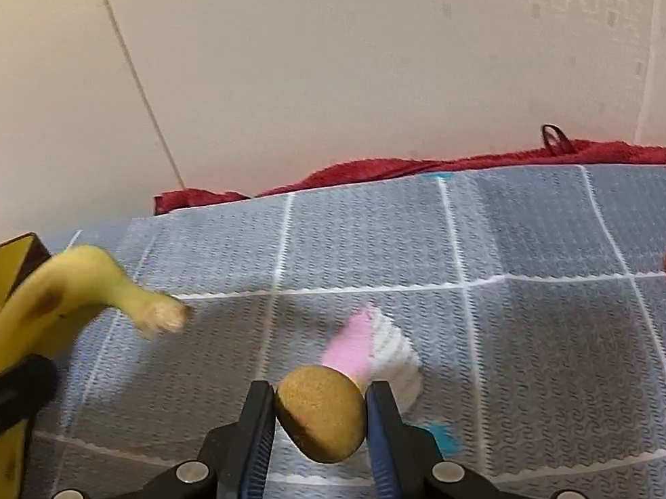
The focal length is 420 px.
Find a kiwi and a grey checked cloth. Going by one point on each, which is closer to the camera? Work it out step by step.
Kiwi: pixel (318, 402), depth ≈ 10.9 cm
Grey checked cloth: pixel (490, 295), depth ≈ 20.2 cm
Compare the depths: 10.9 < 20.2
Closer to the camera: kiwi
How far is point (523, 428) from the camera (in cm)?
15.3
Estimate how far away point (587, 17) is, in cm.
19.8
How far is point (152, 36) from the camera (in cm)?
24.3
